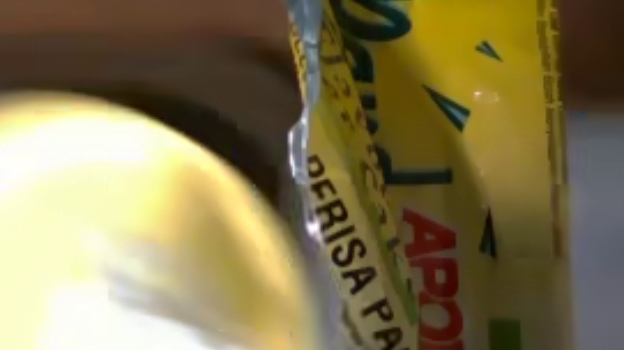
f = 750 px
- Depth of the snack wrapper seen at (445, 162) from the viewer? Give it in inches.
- Around 4.0 inches.
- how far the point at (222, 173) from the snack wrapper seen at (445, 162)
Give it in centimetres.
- Estimated: 18.4 centimetres.
